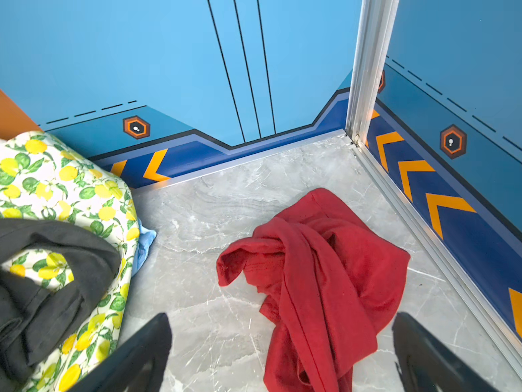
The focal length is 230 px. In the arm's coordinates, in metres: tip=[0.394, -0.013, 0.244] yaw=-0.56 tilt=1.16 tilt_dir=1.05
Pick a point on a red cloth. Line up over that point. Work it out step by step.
Red cloth: at (322, 279)
Where the gripper would land: (298, 366)
Error right in the image ≈ 0.032 m
Error up in the image ≈ 0.067 m
Image right, in the arm's axes = (cos(yaw), sin(yaw)) = (cos(-0.56), sin(-0.56)) = (0.847, -0.531)
Image up, in the arm's axes = (-sin(yaw), cos(yaw)) = (0.531, 0.847)
Move = error right · image right + error up · image up = 0.032 · (0.847, -0.531) + 0.067 · (0.531, 0.847) = (0.063, 0.040) m
New position = tip + move = (0.394, -0.013) + (0.063, 0.040) = (0.457, 0.027) m
Length of the move = √(0.063² + 0.040²) = 0.075 m
Lined up before the move (within 0.02 m)? 0.075 ≥ 0.02, so no
